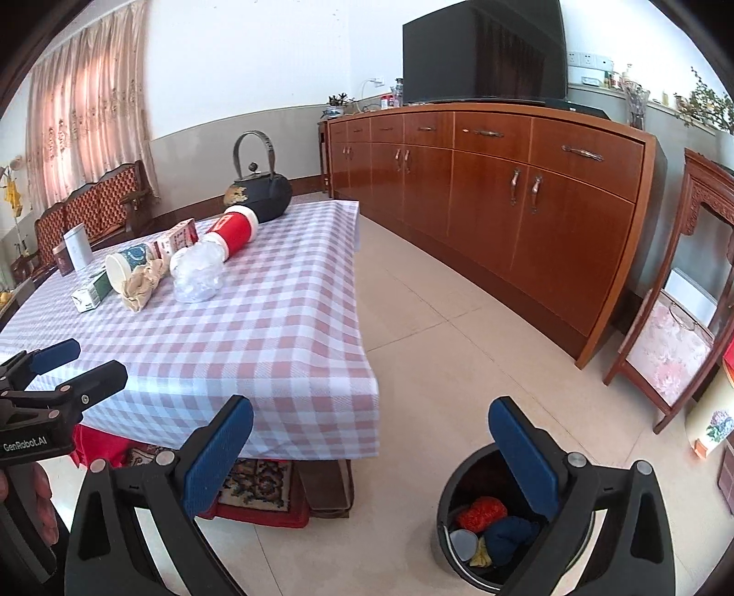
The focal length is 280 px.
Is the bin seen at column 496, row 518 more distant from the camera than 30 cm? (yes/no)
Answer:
yes
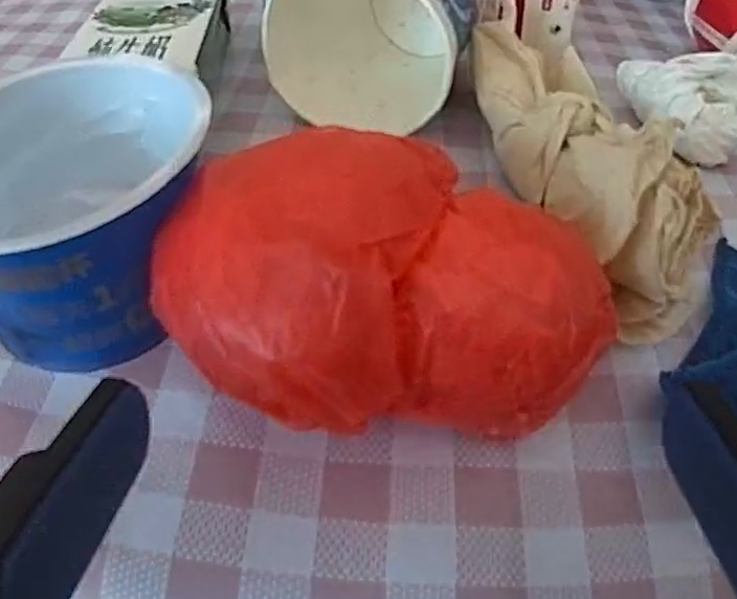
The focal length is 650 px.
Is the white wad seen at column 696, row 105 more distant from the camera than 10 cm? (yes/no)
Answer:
yes
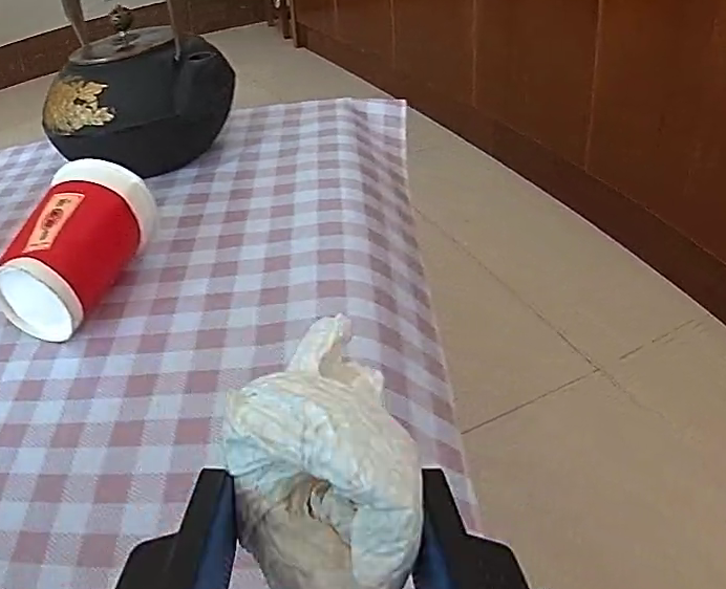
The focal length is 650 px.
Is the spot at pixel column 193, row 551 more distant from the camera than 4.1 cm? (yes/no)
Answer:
yes
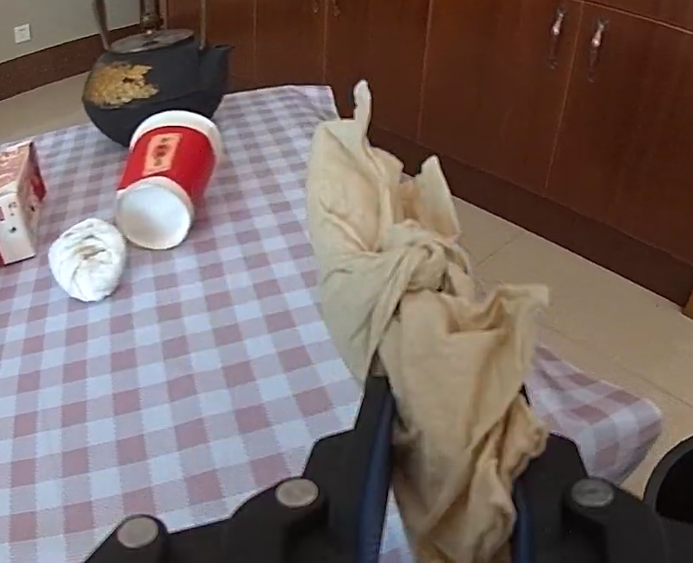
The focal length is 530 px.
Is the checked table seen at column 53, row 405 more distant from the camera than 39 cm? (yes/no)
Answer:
no
